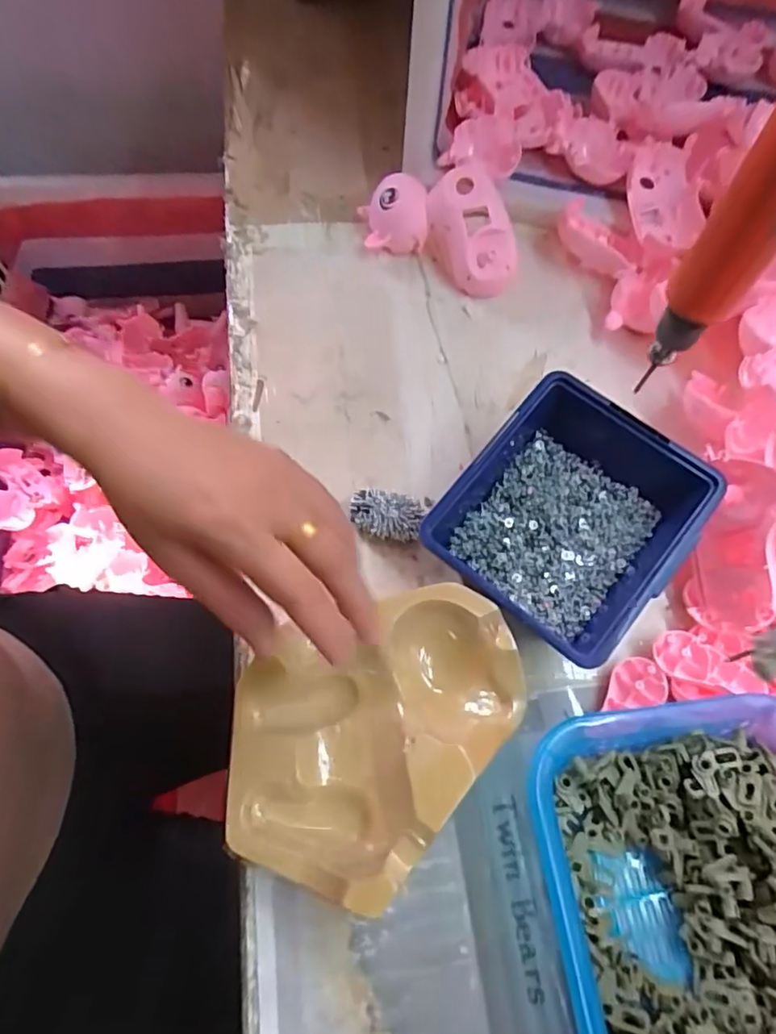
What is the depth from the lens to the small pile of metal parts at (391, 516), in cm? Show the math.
Edges: (348, 505), (421, 525)
True size across the line of sight: about 5.7 cm
Apparent size = sqrt((421 - 348)^2 + (525 - 505)^2) = 76 px
Focal length: about 570 px
Distance = focal length * true size / apparent size = 570 * 5.7 / 76 = 42.8 cm
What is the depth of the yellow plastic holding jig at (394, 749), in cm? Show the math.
Edges: (379, 602), (379, 914)
True size across the line of sight: about 18.9 cm
Apparent size = 914 - 602 = 312 px
Distance = focal length * true size / apparent size = 570 * 18.9 / 312 = 34.5 cm
